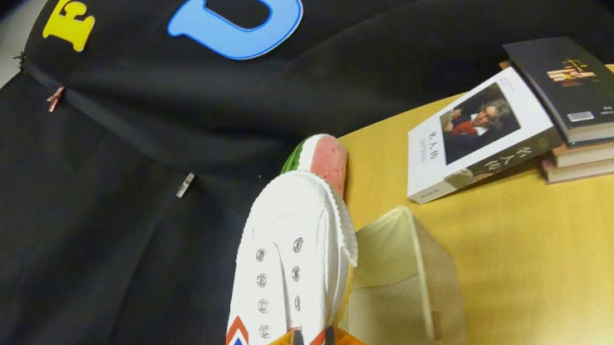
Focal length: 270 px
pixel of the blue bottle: Not visible
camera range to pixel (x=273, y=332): 4.8 inches
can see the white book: Y
